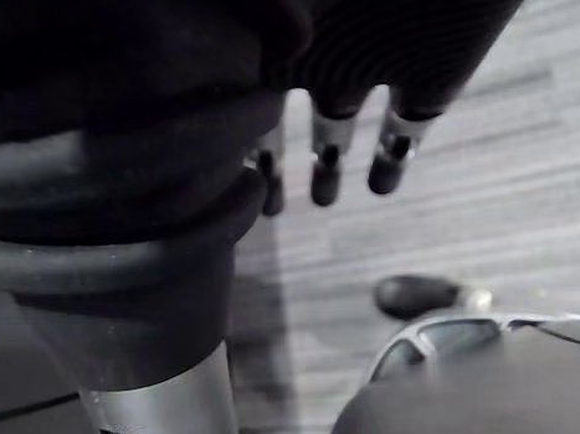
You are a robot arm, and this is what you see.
- the surface at x=571, y=161 vs the surface at x=82, y=367 closest: The surface at x=82, y=367.
- the surface at x=205, y=248 camera range: 65mm.
- the floor @ x=503, y=176 distance from lens: 527mm.
- the floor @ x=503, y=176 ↔ the surface at x=571, y=161 distance: 86mm.
